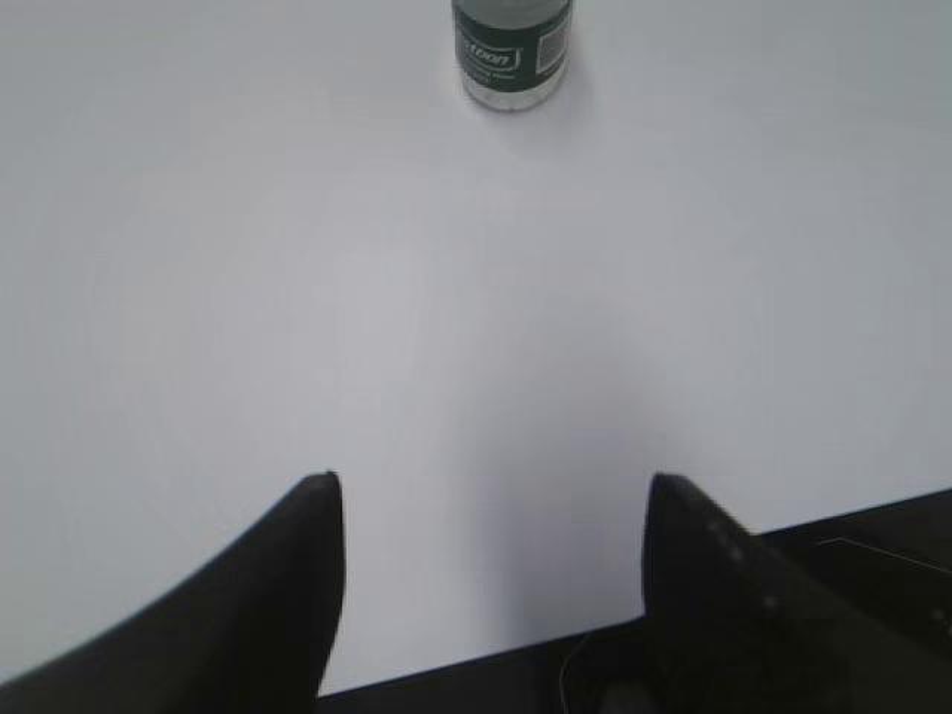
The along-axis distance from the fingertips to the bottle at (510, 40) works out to 10 in.
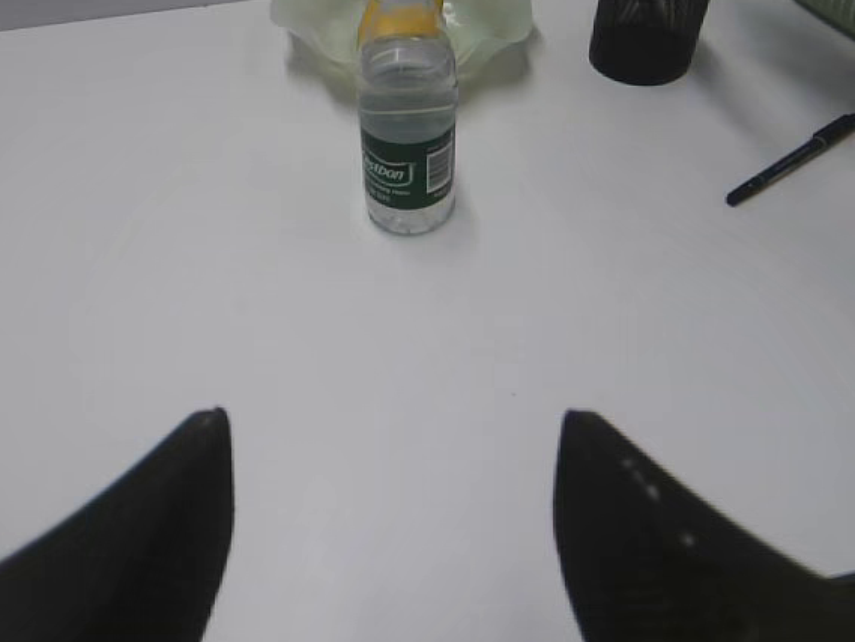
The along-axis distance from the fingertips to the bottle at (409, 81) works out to 12 in.
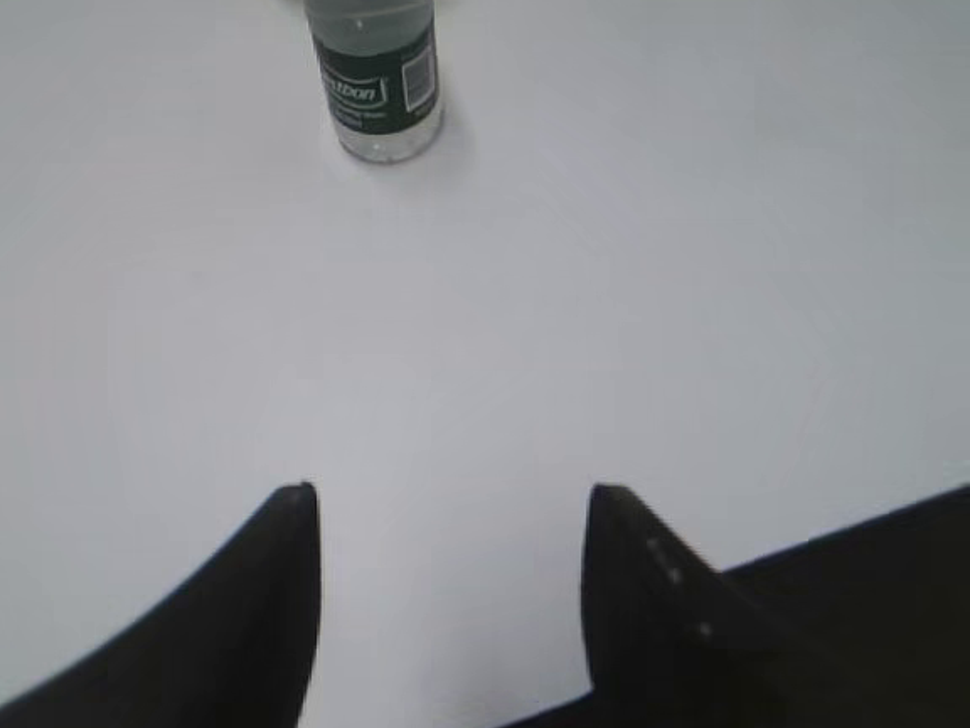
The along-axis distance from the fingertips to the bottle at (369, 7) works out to 11 in.
